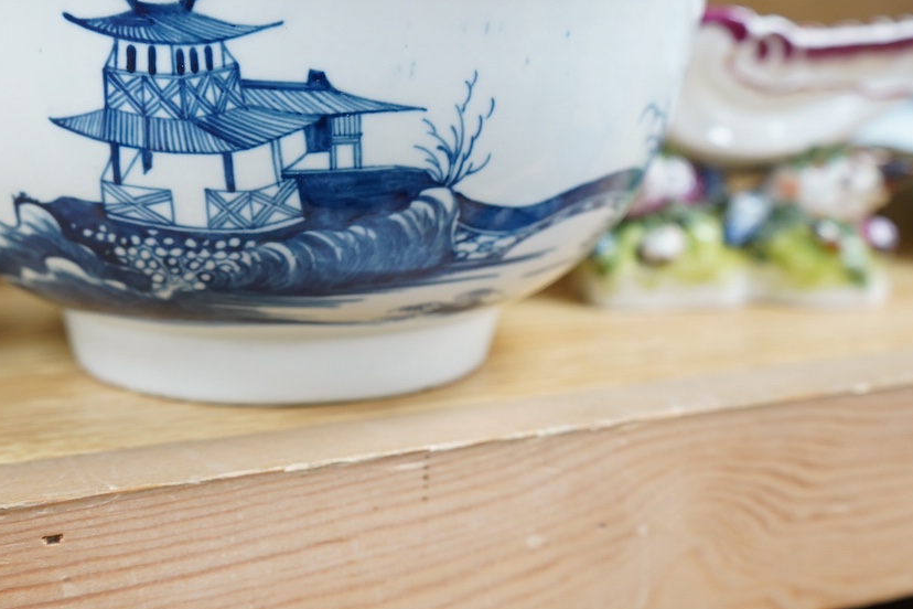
In camera coordinates, the floral encrusted base @ <750, 236> has a depth of 0.382 metres.
